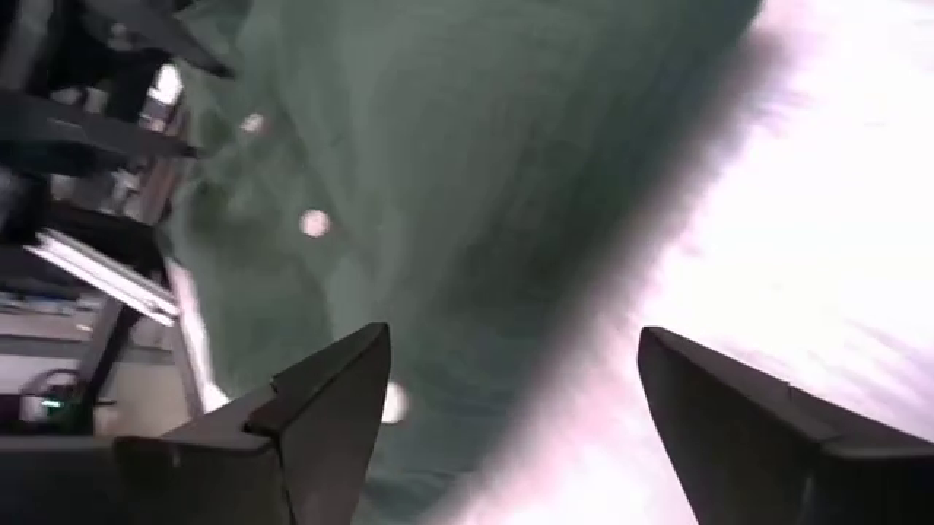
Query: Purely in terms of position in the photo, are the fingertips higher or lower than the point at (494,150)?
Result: lower
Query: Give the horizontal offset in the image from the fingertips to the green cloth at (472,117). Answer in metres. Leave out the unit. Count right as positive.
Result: -0.009
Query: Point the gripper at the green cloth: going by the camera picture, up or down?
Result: up
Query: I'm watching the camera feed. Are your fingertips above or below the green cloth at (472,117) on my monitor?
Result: below
